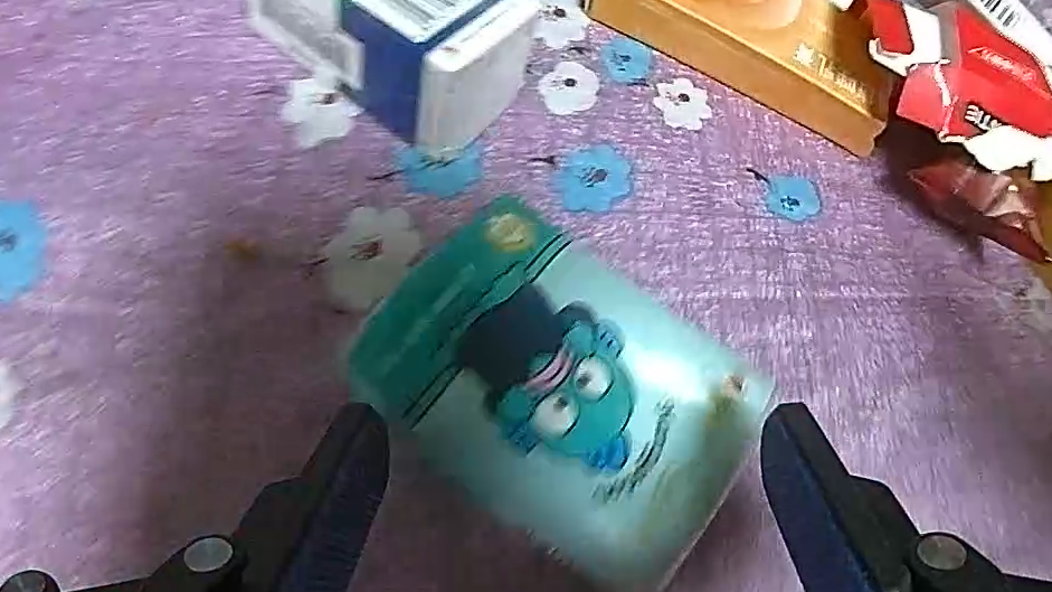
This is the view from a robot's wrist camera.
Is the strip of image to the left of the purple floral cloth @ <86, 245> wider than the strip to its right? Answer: no
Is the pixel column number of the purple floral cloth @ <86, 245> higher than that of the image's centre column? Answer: no
